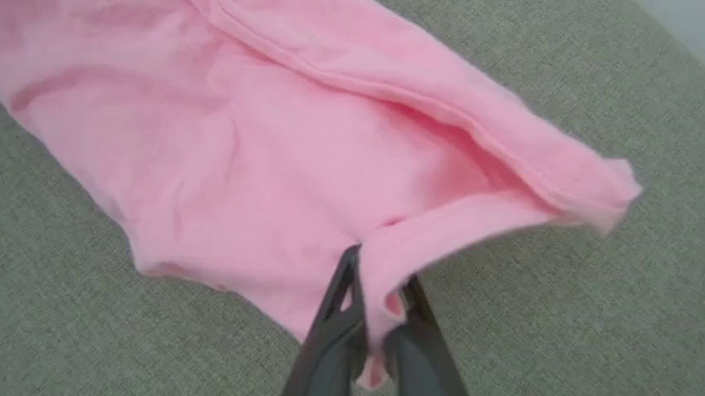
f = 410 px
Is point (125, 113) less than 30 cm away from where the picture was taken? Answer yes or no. yes
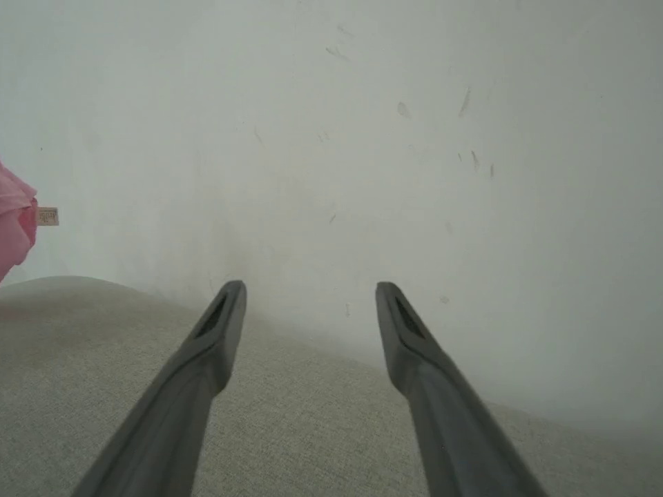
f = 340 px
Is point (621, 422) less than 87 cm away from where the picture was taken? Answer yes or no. yes
